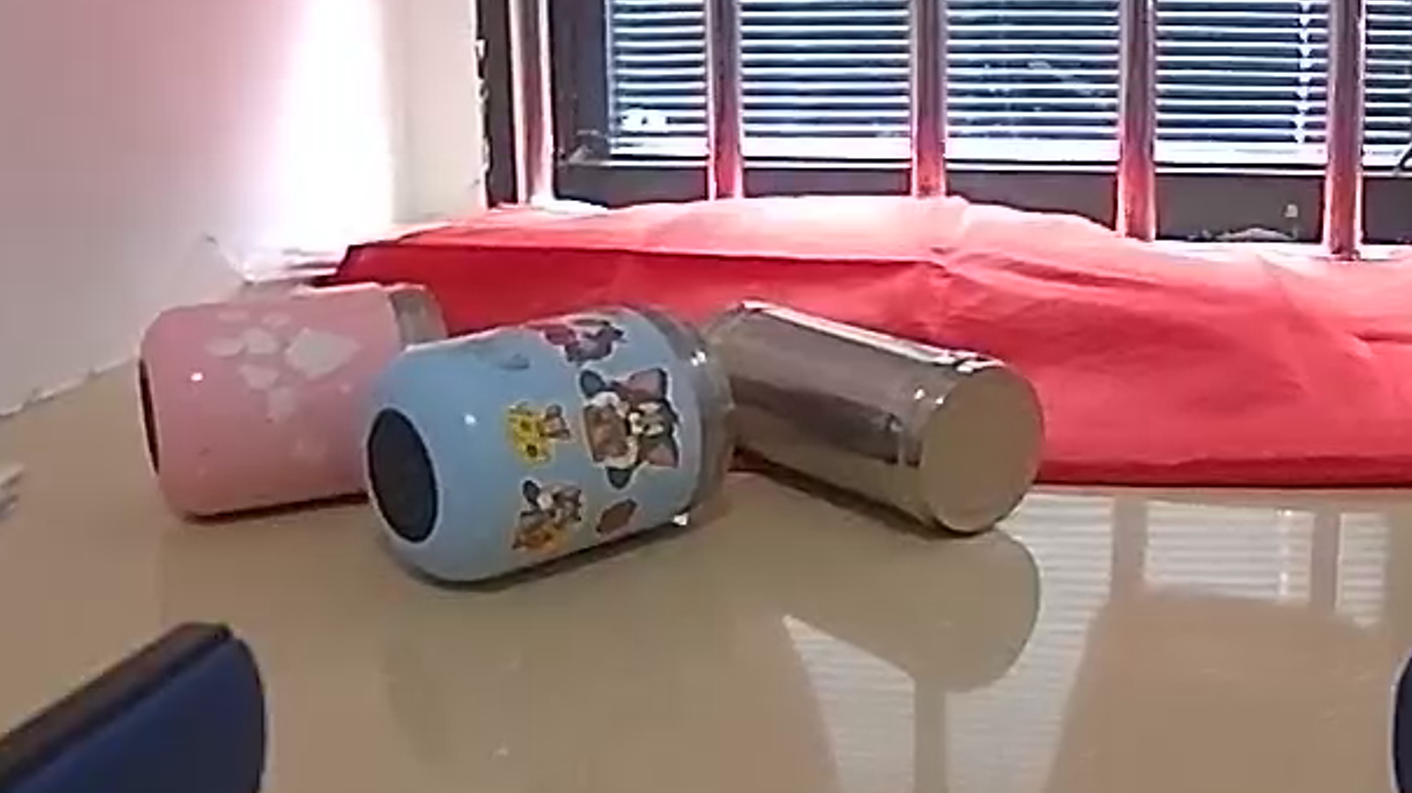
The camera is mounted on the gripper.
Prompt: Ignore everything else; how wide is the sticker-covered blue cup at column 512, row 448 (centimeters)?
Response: Measured across, the sticker-covered blue cup at column 512, row 448 comes to 8.2 cm.

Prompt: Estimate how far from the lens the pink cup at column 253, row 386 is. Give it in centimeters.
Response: From the lens, the pink cup at column 253, row 386 is about 62.4 cm away.

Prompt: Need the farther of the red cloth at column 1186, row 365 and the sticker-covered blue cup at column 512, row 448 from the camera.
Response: Between the red cloth at column 1186, row 365 and the sticker-covered blue cup at column 512, row 448, the greater distance from the camera belongs to the red cloth.

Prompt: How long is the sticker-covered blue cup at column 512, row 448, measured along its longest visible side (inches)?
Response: Measured end to end, the sticker-covered blue cup at column 512, row 448 is approximately 5.1 in.

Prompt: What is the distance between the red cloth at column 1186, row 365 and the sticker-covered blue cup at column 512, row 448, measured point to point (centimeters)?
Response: From the red cloth at column 1186, row 365 to the sticker-covered blue cup at column 512, row 448 it is 36.3 cm.

